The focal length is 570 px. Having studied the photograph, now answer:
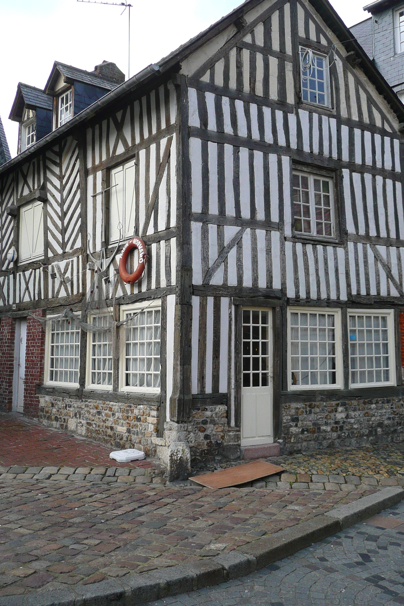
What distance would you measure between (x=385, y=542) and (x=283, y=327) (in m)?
4.03

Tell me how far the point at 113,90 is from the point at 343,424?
20.5 ft

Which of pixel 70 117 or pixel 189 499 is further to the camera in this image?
pixel 70 117

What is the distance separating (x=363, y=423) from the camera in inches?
373

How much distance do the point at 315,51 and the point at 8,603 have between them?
365 inches

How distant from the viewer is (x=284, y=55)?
30.0ft

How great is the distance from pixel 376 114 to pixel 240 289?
4.71 m

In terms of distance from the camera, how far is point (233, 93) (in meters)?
8.36

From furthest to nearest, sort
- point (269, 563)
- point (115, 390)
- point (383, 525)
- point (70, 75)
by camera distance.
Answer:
point (70, 75) > point (115, 390) > point (383, 525) > point (269, 563)

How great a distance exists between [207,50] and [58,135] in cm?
322

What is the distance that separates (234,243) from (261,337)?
1.48 metres

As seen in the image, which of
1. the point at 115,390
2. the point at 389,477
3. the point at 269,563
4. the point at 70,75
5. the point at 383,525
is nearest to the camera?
the point at 269,563

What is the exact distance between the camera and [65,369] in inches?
422

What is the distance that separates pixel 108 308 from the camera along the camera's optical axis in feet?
30.5

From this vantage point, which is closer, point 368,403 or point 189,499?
point 189,499

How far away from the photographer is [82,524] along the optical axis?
5217 mm

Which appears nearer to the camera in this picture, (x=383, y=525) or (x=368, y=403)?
(x=383, y=525)

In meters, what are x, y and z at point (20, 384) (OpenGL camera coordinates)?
(-3.94, -1.76, -12.43)

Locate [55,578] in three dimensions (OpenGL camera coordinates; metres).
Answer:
(-0.99, -1.86, -3.94)

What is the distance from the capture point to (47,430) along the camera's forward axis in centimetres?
1035

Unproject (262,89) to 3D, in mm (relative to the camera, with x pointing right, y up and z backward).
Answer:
(945, 3344, -8761)

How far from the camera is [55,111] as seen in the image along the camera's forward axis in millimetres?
12332

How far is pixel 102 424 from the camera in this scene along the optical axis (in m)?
9.16
